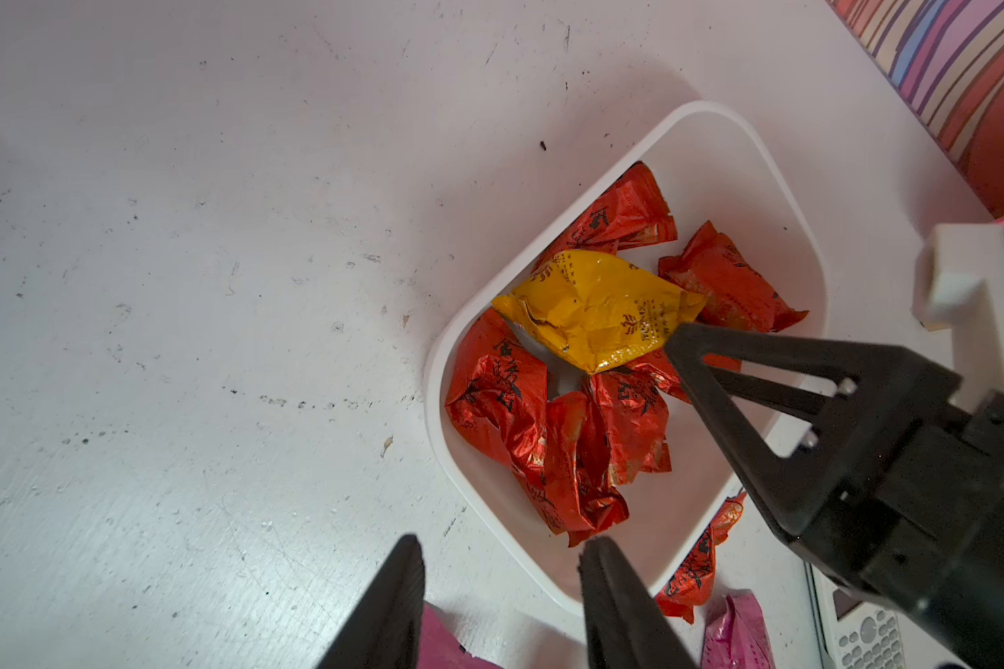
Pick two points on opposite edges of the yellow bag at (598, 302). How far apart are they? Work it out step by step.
True span ≈ 5.8 cm
Opposite edges: (571, 363), (619, 258)
Span in pixels = √((619 - 571)² + (363 - 258)²) = 115 px
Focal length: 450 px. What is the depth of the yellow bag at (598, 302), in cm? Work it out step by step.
Depth = focal length × true span / span in pixels = 450 × 5.8 / 115 = 22.7 cm
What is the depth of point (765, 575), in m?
0.335
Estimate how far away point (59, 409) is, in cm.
18.9
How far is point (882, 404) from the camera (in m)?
0.149
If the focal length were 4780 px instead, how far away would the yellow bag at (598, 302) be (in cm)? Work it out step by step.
Depth = focal length × true span / span in pixels = 4780 × 5.8 / 115 = 241.1 cm
